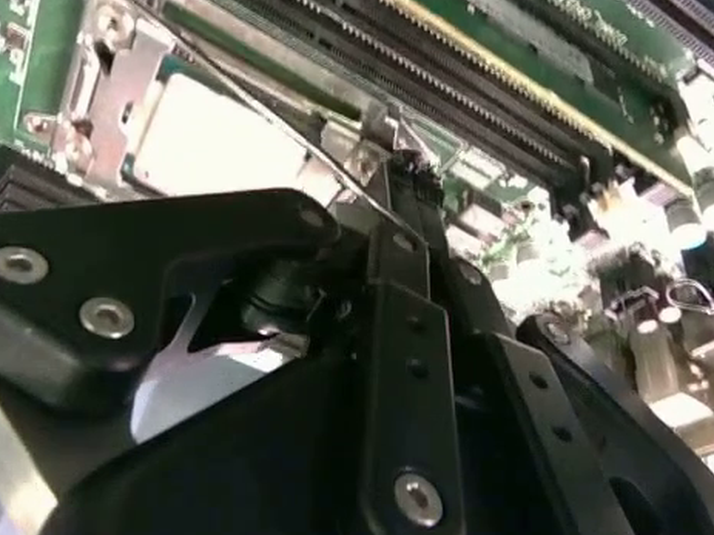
Does the thin locking lever seen at (242,85) fall at a range of less than 20 cm from the camera? (yes/no)

yes

How far off is pixel (313,438) from whoever took this picture, in centimeters?

7 cm

Report the point-to-point distance between the thin locking lever seen at (242,85) and pixel (261,332). Use centimeters.

7 cm

What depth would a depth sensor at the camera report for pixel (463,426), in centimeters?

9 cm

what depth is pixel (130,373) at
Use centimeters.

7 cm

Looking at this photo, would you say pixel (261,332) is nearer to the camera than pixel (538,202)? (yes/no)

yes

What's the distance from my viewpoint to pixel (549,239), in centimeters?

18 cm

From the camera, how far is pixel (410,222), in centimeters?

13 cm

